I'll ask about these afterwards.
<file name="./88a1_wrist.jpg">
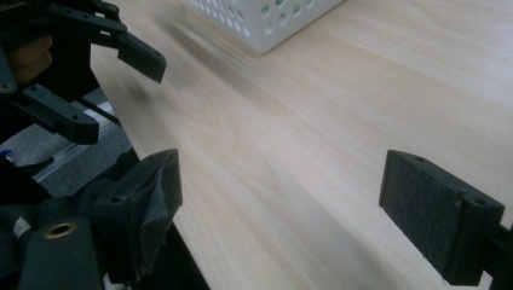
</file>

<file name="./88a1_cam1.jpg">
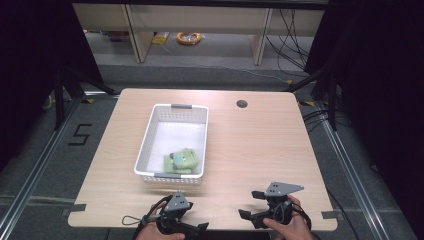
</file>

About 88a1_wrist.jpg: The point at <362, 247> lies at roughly 13 centimeters from the camera.
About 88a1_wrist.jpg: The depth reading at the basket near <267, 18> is 21 centimeters.
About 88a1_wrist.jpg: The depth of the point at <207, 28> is 28 centimeters.
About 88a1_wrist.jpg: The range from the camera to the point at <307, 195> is 15 centimeters.
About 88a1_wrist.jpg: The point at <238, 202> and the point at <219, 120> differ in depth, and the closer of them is the point at <238, 202>.
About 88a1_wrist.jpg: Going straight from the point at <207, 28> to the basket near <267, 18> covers 10 centimeters.
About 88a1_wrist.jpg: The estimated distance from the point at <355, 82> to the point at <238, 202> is 12 centimeters.
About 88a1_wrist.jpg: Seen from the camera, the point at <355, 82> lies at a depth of 19 centimeters.
